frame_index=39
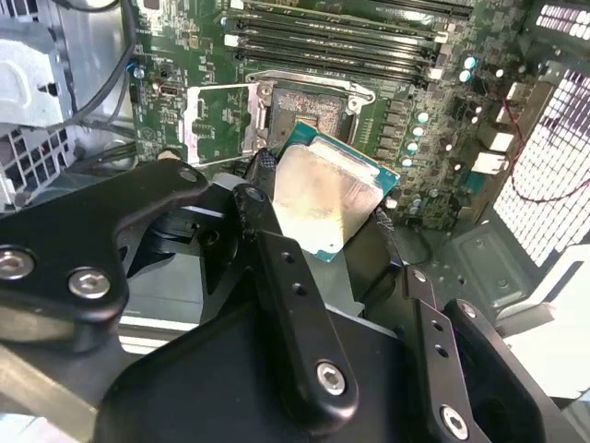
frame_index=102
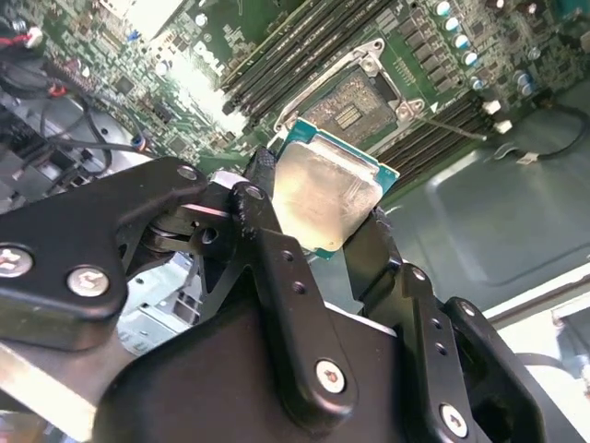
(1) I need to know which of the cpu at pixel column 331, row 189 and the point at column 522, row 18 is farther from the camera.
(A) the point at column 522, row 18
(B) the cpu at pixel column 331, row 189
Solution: (A) the point at column 522, row 18
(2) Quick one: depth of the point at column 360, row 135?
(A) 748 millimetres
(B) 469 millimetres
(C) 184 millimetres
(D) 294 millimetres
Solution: (D) 294 millimetres
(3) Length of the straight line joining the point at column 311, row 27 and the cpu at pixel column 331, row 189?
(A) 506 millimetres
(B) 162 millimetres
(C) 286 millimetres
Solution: (B) 162 millimetres
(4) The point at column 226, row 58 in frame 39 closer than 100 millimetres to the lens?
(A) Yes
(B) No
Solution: (B) No
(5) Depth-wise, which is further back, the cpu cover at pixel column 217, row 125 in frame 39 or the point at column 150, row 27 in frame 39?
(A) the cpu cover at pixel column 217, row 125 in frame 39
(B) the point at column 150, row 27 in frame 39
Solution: (A) the cpu cover at pixel column 217, row 125 in frame 39
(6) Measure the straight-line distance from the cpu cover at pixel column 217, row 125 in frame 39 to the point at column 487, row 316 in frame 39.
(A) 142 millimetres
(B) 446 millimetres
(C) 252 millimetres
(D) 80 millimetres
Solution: (C) 252 millimetres
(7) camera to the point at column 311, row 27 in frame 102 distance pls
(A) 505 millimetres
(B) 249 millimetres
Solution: (B) 249 millimetres
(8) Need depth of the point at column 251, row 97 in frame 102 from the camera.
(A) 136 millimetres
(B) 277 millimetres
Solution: (B) 277 millimetres
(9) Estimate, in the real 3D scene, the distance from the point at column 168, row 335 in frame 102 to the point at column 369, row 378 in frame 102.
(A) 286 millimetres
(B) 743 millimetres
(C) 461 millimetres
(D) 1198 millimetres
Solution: (A) 286 millimetres
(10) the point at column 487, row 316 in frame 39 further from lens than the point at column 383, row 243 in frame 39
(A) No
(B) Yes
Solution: (B) Yes
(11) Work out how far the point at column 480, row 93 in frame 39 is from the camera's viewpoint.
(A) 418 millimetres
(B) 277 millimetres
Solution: (B) 277 millimetres
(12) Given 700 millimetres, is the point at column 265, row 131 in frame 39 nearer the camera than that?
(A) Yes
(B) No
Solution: (A) Yes
